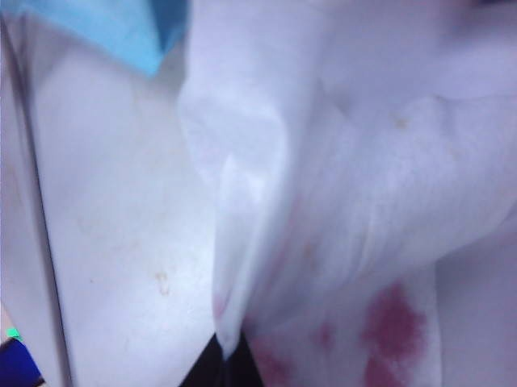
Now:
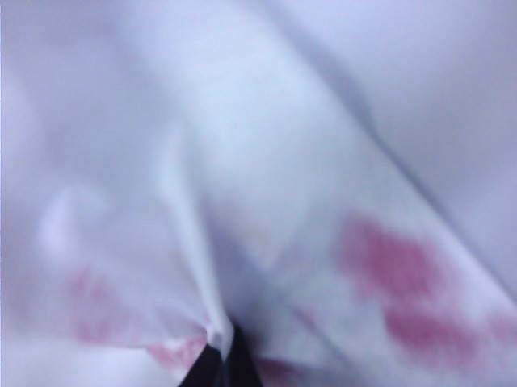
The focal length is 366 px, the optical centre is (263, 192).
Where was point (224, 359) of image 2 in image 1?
on the gripper
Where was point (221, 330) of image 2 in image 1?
moved
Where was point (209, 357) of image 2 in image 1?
on the gripper
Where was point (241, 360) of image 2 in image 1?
on the gripper
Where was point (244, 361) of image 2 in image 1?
on the gripper
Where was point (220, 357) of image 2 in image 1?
on the gripper
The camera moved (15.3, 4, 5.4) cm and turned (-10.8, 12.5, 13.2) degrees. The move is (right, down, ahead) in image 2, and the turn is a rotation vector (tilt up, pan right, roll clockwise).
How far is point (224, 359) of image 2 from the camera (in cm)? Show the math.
In image 1: it moves with the camera, so can't triangulate
Estimated depth ≈ 8.4 cm
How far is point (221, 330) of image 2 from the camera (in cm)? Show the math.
In image 1: it moved, so can't triangulate
Estimated depth ≈ 9.4 cm
